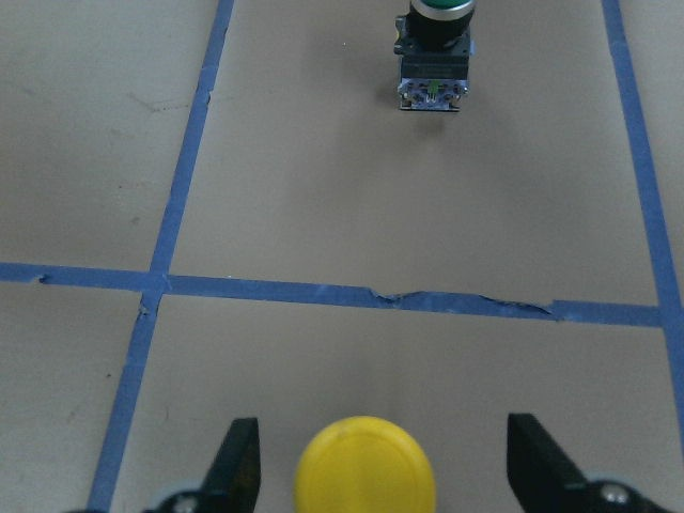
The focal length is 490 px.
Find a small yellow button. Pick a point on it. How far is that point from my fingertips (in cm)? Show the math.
Where the fingertips would meet: pixel (381, 439), depth ≈ 16.0 cm
Small yellow button: pixel (361, 465), depth ≈ 16.9 cm
Forward = object depth - fingertip depth = 16.9 - 16.0 = 0.9 cm
Right of the fingertips ≈ -0.6 cm
Down from the fingertips ≈ 1.3 cm
Distance = √(forward² + right² + down²) = √(0.9² + (-0.6)² + 1.3²) = 1.7 cm
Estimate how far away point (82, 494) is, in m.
0.206
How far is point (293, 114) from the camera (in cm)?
27.6
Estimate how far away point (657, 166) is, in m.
0.249
